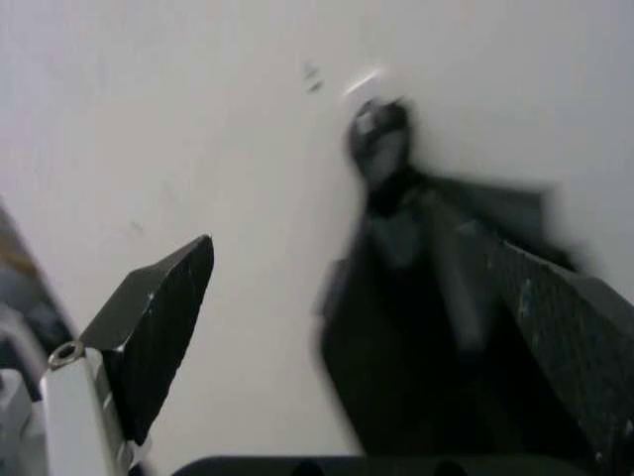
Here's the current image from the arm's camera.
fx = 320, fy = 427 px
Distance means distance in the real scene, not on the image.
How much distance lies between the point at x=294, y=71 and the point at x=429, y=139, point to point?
Approx. 16.5 centimeters
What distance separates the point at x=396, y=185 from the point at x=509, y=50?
Approx. 13.8 centimeters
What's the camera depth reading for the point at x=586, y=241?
Approx. 31.5 centimeters
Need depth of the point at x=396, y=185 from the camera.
Approx. 32.5 centimeters
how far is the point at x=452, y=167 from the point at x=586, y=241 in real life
Approx. 13.9 centimeters
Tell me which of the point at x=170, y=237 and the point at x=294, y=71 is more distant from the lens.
The point at x=170, y=237
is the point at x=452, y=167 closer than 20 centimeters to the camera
No
